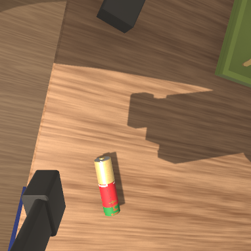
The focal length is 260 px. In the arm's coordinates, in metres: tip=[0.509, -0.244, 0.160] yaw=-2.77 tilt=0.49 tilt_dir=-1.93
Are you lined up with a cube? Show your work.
Cube: pixel (121, 12)
Spot straight below the gripper: (109, 141)
Gap right in the image ~ 0.005 m
Gap up in the image ~ 0.102 m
Image right, in the arm's axes = (cos(yaw), sin(yaw)) = (cos(-2.77), sin(-2.77)) = (-0.932, -0.363)
Image up, in the arm's axes = (-sin(yaw), cos(yaw)) = (0.363, -0.932)
Move = gap right * image right + gap up * image up = 0.005 * (-0.932, -0.363) + 0.102 * (0.363, -0.932) = (0.032, -0.097) m
Target = tip + move = (0.509, -0.244) + (0.032, -0.097) = (0.541, -0.341) m
Length of the move = sqrt(0.032**2 + (-0.097)**2) = 0.102 m
Lined up (within 0.02 m)? 0.102 >= 0.02, so no
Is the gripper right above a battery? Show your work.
Battery: pixel (107, 185)
Spot straight below the gripper: (109, 141)
Gap right in the image ~ -0.005 m
Gap up in the image ~ -0.035 m
Image right, in the arm's axes = (cos(yaw), sin(yaw)) = (cos(-2.77), sin(-2.77)) = (-0.932, -0.363)
Image up, in the arm's axes = (-sin(yaw), cos(yaw)) = (0.363, -0.932)
Move = gap right * image right + gap up * image up = -0.005 * (-0.932, -0.363) + (-0.035) * (0.363, -0.932) = (-0.008, 0.034) m
Target = tip + move = (0.509, -0.244) + (-0.008, 0.034) = (0.501, -0.210) m
Length of the move = sqrt((-0.008)**2 + 0.034**2) = 0.035 m
Lined up (within 0.02 m)? 0.035 >= 0.02, so no
